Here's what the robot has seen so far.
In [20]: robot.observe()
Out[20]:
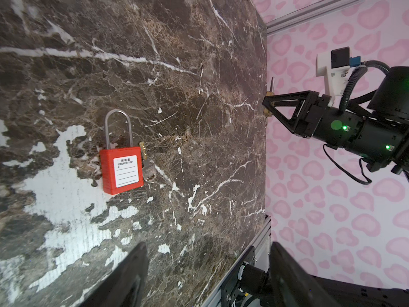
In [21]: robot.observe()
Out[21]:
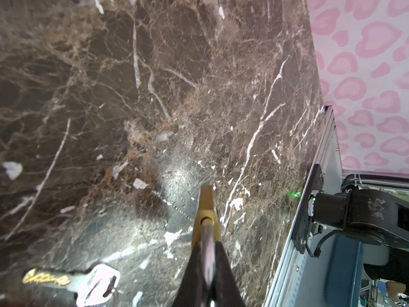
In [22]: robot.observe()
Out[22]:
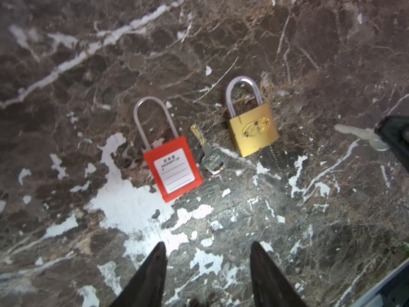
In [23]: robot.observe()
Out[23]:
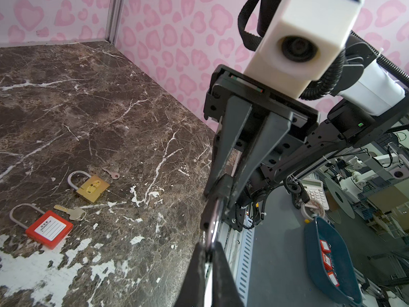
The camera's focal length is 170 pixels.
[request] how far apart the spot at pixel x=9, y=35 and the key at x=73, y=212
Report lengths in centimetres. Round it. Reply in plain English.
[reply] Just about 52 cm.
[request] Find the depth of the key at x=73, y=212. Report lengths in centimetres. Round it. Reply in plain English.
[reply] That's 33 cm.
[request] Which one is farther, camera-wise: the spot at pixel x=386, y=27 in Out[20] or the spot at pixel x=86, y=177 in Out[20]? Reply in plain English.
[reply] The farther one is the spot at pixel x=386, y=27 in Out[20].
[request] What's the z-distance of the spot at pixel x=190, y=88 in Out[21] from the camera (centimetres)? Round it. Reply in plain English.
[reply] Around 17 cm.
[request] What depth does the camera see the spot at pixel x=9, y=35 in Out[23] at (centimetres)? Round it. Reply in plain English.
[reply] Somewhere near 47 cm.
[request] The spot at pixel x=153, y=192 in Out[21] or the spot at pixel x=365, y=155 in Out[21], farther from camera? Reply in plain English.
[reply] The farther one is the spot at pixel x=365, y=155 in Out[21].
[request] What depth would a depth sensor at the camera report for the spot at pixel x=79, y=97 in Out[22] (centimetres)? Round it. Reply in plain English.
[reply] The camera is 15 cm from the spot at pixel x=79, y=97 in Out[22].
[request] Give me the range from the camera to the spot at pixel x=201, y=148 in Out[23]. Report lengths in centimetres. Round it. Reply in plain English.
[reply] I'd say 64 cm.
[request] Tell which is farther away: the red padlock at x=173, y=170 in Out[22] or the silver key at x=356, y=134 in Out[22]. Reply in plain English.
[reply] the silver key
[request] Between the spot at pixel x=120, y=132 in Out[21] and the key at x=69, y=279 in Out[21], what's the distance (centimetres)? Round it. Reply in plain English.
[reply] Somewhere around 9 cm.
